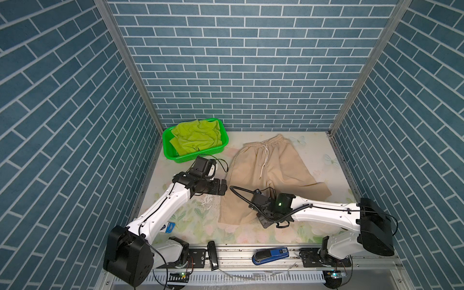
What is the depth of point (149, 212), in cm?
46.2
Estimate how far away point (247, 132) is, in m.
1.269
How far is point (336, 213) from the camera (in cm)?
47.2
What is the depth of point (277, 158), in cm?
104.9
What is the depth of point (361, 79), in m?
0.965
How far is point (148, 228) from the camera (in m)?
0.427
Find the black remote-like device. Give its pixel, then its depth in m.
(212, 250), 0.750 m
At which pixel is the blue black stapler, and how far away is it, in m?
(261, 257), 0.705 m
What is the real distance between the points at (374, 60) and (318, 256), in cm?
95.5
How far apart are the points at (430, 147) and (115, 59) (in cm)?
132.8
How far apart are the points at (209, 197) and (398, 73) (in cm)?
103.1
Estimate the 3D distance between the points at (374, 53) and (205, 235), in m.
1.183
